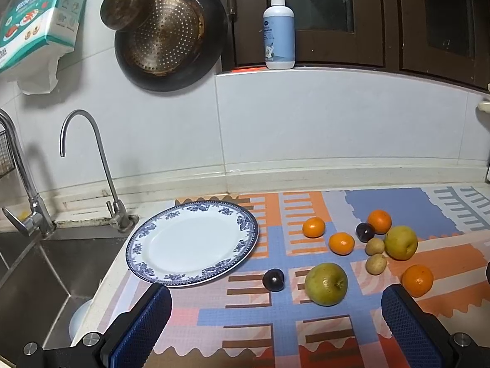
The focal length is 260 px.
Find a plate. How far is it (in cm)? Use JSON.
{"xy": [188, 244], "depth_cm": 38.4}
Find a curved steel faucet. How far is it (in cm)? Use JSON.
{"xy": [121, 220], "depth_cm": 44.0}
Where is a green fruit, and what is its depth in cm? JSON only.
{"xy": [326, 282], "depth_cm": 26.0}
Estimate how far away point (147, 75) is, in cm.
37.5
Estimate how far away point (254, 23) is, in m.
0.42
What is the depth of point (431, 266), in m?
0.32
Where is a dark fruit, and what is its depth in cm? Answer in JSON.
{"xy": [273, 278], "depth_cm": 29.6}
